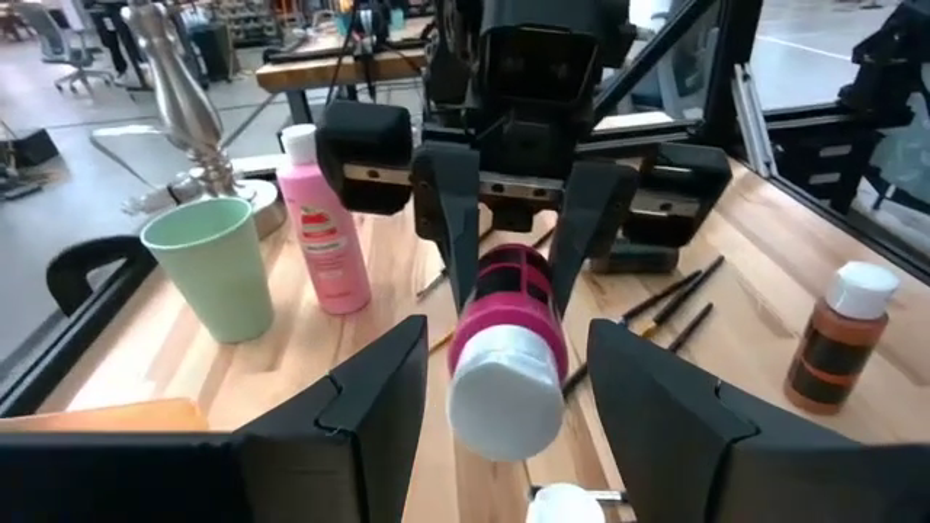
<question>Which side of the gripper, from the camera's view, would an incorrect description put the cup on, left or right?
A: left B: right</question>
<answer>B</answer>
<question>Which piece, left or right, would the magenta paint bottle at (x=509, y=353) land in if the picture were sliced top to bottom at a point between the cup and the magenta paint bottle at (x=509, y=353)?
A: right B: left</question>
<answer>A</answer>
<question>Suppose someone stood far beyond both objects, looking straight back toward the camera. Which would be farther from them, the magenta paint bottle at (x=509, y=353) or the cup?
A: the magenta paint bottle B: the cup</question>
<answer>A</answer>
